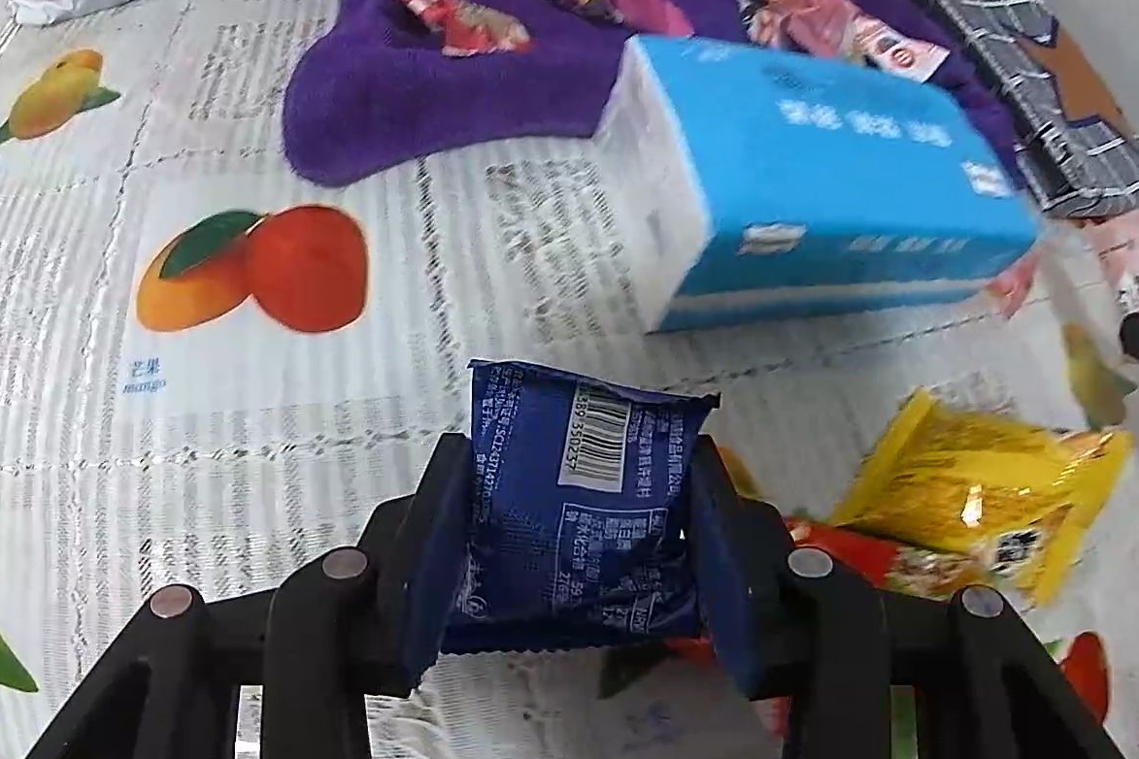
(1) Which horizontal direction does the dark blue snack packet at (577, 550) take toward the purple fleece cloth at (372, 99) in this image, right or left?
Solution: left
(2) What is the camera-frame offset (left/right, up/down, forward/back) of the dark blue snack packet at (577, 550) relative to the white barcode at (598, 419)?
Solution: left: 0.004m, then down: 0.021m, then back: 0.017m
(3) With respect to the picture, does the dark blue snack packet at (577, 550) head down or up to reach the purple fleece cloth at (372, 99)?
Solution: up
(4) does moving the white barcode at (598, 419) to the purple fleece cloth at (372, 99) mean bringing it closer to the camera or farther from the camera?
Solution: farther
